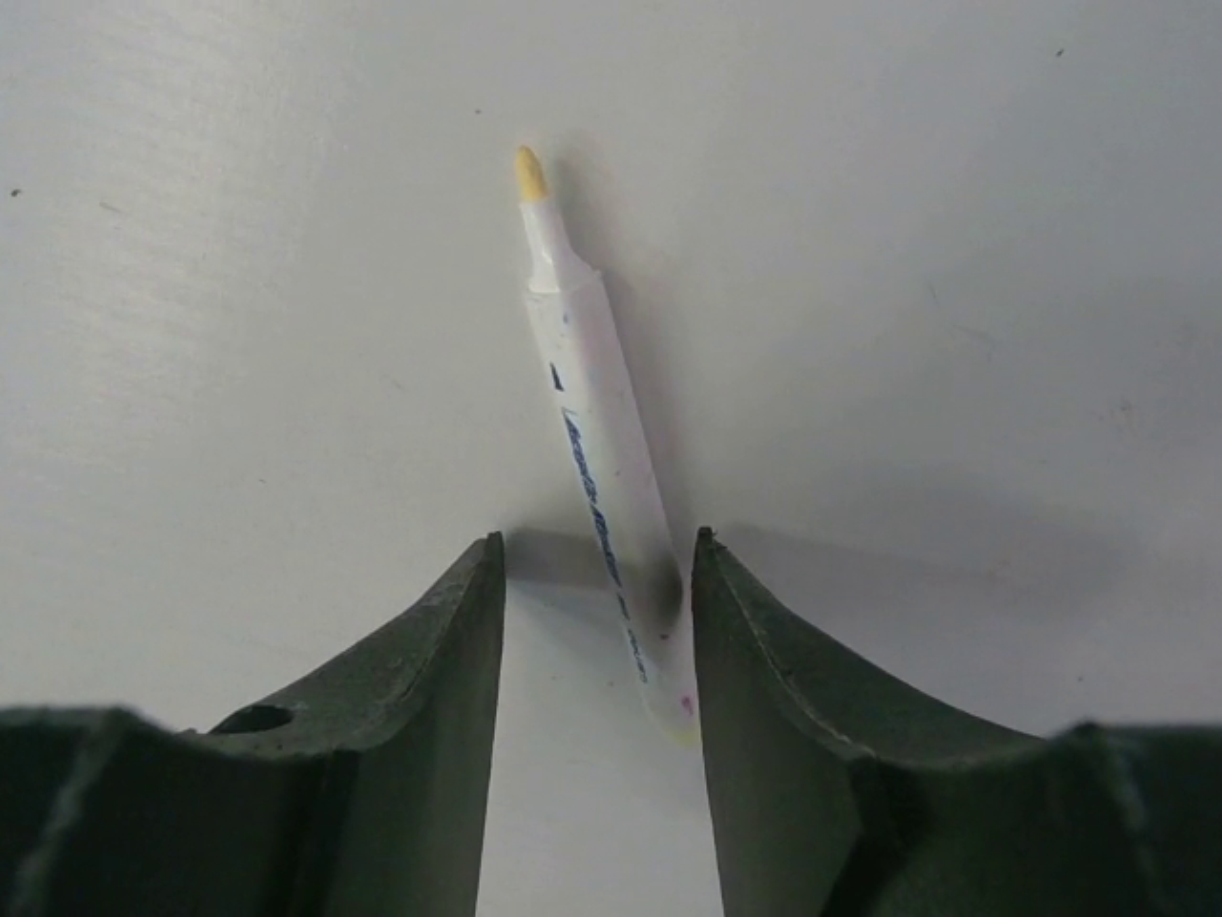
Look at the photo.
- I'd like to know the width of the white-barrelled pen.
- 13 millimetres
